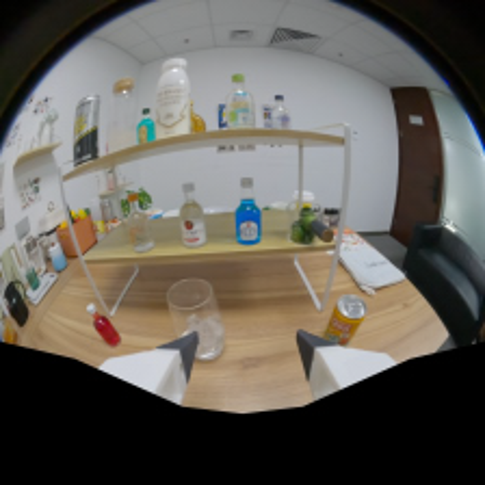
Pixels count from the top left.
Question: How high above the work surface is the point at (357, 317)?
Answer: Its height is 9.5 cm.

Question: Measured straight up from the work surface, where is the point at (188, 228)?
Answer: Its height is 19.5 cm.

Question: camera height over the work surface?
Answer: It's 29.3 cm up.

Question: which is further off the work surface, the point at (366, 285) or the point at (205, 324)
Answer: It's the point at (205, 324).

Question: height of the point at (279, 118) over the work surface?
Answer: It's 37.0 cm up.

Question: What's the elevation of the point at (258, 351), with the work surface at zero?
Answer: Its height is 0.0 cm.

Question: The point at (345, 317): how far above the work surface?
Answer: It's 9.2 cm up.

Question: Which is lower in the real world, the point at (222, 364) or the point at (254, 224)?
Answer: The point at (222, 364) is lower.

